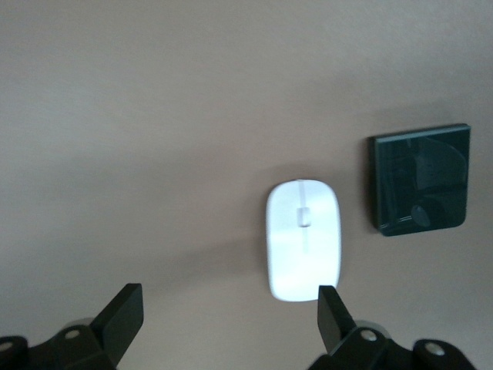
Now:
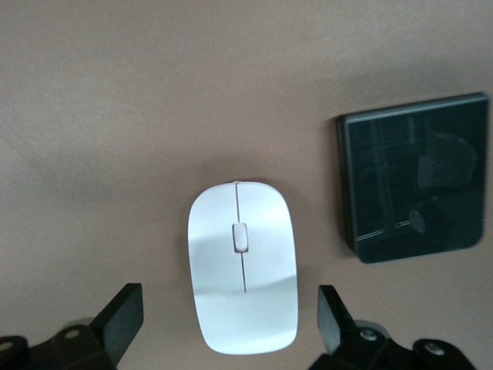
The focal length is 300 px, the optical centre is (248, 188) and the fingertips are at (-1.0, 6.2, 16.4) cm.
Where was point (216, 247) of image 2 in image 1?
[287, 223]
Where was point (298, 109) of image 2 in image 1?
[342, 132]
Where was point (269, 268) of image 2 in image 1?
[322, 237]
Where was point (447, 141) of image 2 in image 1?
[440, 147]
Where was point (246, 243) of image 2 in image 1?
[309, 221]
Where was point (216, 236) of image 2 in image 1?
[288, 215]
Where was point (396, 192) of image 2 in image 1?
[405, 189]
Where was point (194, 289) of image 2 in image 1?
[268, 248]
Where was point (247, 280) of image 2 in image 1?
[307, 245]
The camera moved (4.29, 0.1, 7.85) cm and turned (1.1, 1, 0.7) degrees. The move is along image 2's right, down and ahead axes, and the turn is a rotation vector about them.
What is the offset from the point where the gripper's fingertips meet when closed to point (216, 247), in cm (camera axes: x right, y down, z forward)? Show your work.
Same point in image 1: (287, 223)
Lens distortion: small
Without the rotation = (287, 223) rotated by (-1.1, -1, -0.7) degrees = (282, 228)
Disparity in x = 282 - 216 = 66 px
Pixels from centre = 282 - 248 = 34 px
Depth = (focal length * move right - pixels from centre * move ahead) / disparity = (300 * 4.29 - 34 * 7.85) / 66 = (1287 - 266.9) / 66 = 1020.1 / 66 = 15.5 cm
Right of the camera = (x - centre x) * depth / focal length = (216 - 248) * 15.5 / 300 = -1.7 cm
Down from the camera = (y - centre y) * depth / focal length = (247 - 188) * 15.5 / 300 = 3.0 cm
From the fingertips = (right, down, depth) - fingertips = (-1.7, 3.0, 15.5) - (-1.0, 6.2, 16.4) = (-0.7, -3.2, -0.9) cm
Is that point where the fingertips would close? no
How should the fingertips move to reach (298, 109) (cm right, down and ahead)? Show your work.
Same point in image 1: (342, 132)
Lens distortion: small
Without the rotation = (342, 132) rotated by (-1.1, -1, -0.7) degrees = (335, 137)
Disparity in x = 335 - 298 = 37 px
Pixels from centre = 335 - 248 = 87 px
Depth = (focal length * move right - pixels from centre * move ahead) / disparity = (300 * 4.29 - 87 * 7.85) / 37 = (1287 - 682.95) / 37 = 604.05 / 37 = 16.3 cm
Right of the camera = (x - centre x) * depth / focal length = (298 - 248) * 16.3 / 300 = 2.7 cm
Down from the camera = (y - centre y) * depth / focal length = (109 - 188) * 16.3 / 300 = -4.3 cm
From the fingertips = (right, down, depth) - fingertips = (2.7, -4.3, 16.3) - (-1.0, 6.2, 16.4) = (3.7, -10.5, -0.1) cm
Is that point where the fingertips would close? no
